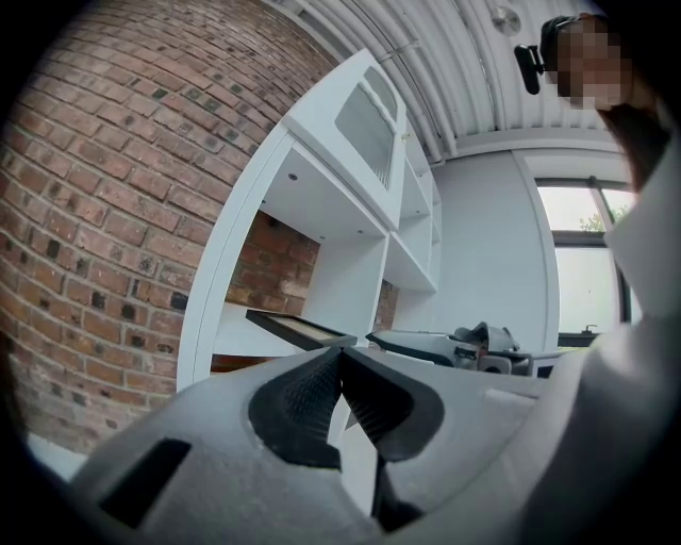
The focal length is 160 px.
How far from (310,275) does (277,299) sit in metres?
0.147

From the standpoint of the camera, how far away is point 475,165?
1112 millimetres

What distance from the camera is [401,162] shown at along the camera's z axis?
1.230 ft

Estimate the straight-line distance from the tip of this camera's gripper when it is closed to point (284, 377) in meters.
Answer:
0.056

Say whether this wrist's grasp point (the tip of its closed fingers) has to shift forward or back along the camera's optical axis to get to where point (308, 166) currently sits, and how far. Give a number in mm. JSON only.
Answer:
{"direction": "forward", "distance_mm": 87}

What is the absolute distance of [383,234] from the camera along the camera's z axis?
33.8 centimetres

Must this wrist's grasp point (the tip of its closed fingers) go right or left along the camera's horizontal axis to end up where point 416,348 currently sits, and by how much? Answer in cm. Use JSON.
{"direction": "right", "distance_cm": 6.2}

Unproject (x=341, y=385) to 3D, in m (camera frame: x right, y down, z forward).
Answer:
(0.000, 0.082, 0.098)

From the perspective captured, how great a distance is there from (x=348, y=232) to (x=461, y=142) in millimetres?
1847

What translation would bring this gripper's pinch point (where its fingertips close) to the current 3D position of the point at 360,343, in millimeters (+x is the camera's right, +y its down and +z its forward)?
(31, 92, 191)

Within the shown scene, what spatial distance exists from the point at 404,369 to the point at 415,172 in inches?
40.42

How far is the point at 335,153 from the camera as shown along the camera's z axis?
0.198 meters

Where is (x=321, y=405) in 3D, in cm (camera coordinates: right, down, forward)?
(-1.1, 8.0, 7.8)

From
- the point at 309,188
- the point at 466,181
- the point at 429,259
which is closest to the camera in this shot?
the point at 309,188

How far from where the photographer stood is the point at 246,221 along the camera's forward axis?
137 millimetres

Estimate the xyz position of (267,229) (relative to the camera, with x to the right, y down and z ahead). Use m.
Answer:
(-0.216, -0.120, 0.444)

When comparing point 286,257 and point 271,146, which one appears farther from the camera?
point 286,257

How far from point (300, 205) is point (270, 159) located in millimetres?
155

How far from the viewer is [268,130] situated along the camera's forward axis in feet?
1.337

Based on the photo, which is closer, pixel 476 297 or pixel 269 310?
pixel 269 310

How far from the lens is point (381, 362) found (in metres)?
0.082

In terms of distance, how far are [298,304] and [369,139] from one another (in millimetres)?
511

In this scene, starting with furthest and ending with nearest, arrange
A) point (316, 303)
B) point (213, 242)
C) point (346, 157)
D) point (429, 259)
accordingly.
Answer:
point (429, 259) > point (316, 303) > point (346, 157) > point (213, 242)

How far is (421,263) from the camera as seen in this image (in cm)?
66.1

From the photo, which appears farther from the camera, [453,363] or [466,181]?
[466,181]

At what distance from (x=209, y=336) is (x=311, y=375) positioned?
111 millimetres

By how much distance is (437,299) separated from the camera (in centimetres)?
91.3
